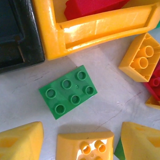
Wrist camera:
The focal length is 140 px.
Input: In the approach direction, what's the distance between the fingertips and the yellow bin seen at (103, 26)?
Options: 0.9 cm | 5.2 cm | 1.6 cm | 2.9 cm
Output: 5.2 cm
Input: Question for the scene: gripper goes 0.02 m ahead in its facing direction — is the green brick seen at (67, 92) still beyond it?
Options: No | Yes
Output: Yes
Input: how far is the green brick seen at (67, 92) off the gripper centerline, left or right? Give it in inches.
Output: Left by 0.5 in
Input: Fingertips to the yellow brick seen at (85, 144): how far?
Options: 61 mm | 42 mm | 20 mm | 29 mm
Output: 42 mm
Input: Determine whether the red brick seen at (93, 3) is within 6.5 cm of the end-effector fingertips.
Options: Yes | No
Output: No
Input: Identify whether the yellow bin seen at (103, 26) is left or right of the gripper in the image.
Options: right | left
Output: right
